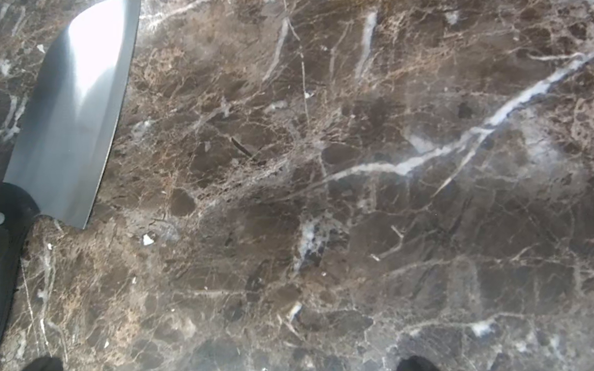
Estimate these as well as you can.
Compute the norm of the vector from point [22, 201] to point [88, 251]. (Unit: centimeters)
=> 5.5
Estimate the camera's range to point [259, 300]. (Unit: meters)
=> 0.200
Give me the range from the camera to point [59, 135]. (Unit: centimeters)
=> 20.7
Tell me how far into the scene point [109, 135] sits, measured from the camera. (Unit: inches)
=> 8.2
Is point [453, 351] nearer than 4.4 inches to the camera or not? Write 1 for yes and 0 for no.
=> 0
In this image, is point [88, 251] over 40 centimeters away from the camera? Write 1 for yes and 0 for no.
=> 0
